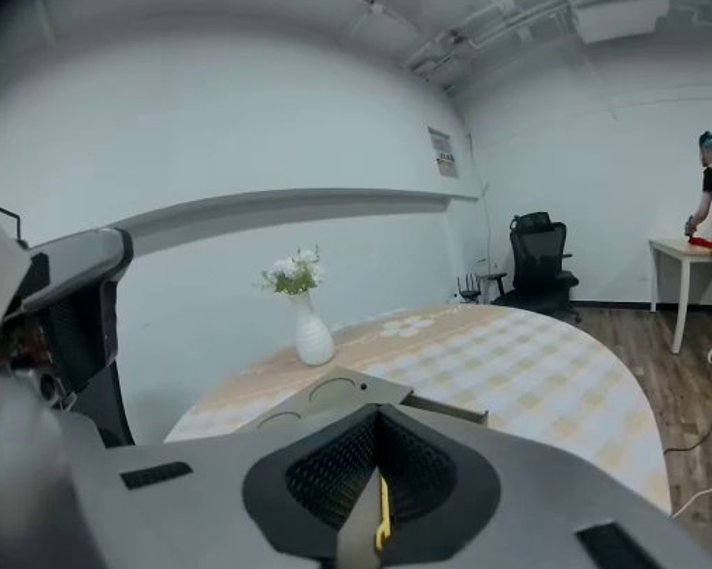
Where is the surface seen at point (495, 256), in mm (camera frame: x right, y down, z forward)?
(1710, -383, 2283)

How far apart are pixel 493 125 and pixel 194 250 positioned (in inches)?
119.19

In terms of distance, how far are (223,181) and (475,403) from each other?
49.78 inches

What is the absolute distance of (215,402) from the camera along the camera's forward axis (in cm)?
45.4

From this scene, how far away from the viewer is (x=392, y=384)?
0.300 meters

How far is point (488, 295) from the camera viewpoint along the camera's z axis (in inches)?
88.21

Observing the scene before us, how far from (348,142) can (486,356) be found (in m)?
1.489

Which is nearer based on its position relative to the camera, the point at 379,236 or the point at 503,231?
the point at 379,236

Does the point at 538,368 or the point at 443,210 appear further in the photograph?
the point at 443,210

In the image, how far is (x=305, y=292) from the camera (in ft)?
1.750

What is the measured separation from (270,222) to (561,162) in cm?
268.8

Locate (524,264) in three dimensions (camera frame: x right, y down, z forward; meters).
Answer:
(1.404, -0.196, 1.448)

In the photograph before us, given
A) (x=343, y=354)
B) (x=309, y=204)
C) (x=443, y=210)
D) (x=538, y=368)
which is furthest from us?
(x=443, y=210)

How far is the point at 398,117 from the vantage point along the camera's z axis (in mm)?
1565

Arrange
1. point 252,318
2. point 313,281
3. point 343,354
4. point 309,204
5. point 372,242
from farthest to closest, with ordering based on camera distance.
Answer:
point 372,242
point 309,204
point 252,318
point 343,354
point 313,281

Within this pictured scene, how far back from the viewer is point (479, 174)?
2.179 meters

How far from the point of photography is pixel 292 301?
0.535m

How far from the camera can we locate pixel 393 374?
405 mm

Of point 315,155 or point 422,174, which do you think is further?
point 422,174

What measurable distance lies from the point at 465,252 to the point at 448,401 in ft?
7.126

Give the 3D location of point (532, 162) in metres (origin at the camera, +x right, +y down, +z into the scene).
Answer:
(1.826, -1.374, 1.645)

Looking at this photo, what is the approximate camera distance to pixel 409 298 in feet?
5.601

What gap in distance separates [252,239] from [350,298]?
2.325 ft
